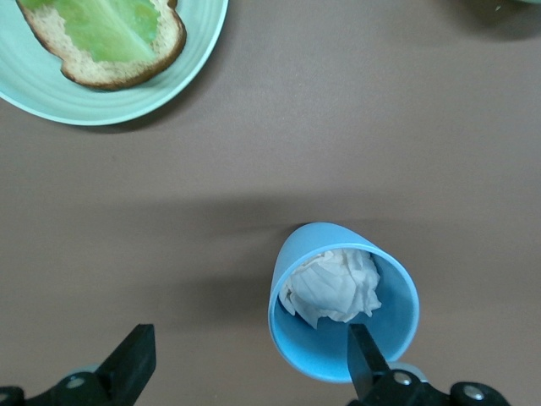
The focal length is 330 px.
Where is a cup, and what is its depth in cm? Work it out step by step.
Location: (316, 353)
Edge pixels: (307, 374), (372, 243)
Apparent size = √((372 − 307)² + (374 − 243)²) = 146 px
Actual size ≈ 8.1 cm
Distance = focal length × actual size / apparent size = 330 × 8.1 / 146 = 18.3 cm
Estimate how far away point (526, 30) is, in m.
0.246
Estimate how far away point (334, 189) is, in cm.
26.3
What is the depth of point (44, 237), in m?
0.265
